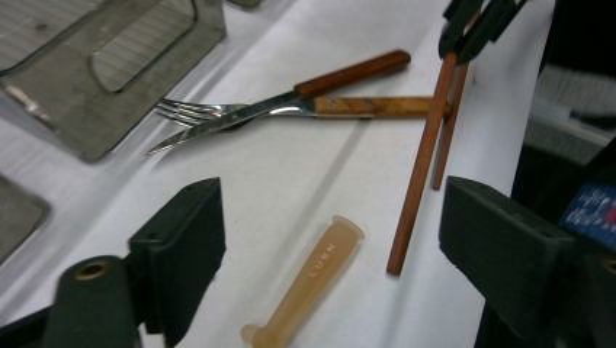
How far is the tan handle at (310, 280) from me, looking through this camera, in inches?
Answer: Somewhere near 6.3 inches.
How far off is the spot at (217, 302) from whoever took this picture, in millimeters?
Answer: Estimated at 163 millimeters.
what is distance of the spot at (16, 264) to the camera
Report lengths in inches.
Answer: Looks like 6.6 inches.
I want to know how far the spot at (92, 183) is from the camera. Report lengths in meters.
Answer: 0.191 meters, roughly.
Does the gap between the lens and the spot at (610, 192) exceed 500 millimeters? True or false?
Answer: False
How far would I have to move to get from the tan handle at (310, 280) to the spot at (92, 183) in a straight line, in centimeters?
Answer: About 14.5 centimeters, straight-line.
